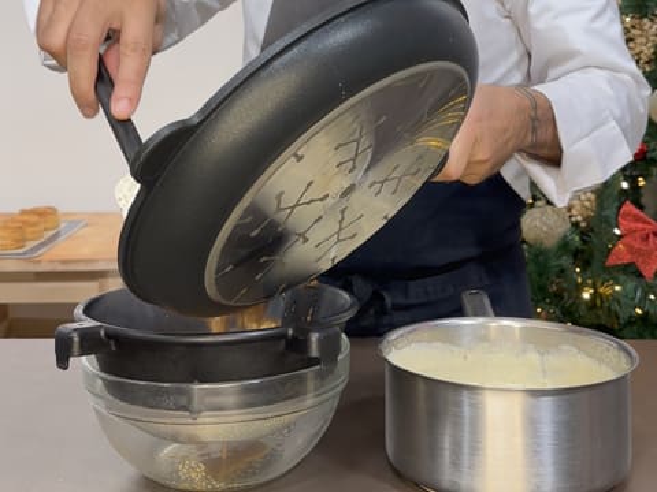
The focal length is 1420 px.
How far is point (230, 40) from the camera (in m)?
2.853
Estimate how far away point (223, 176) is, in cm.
81.4
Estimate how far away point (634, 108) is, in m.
1.262
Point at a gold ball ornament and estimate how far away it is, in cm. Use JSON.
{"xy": [545, 226], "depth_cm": 216.1}
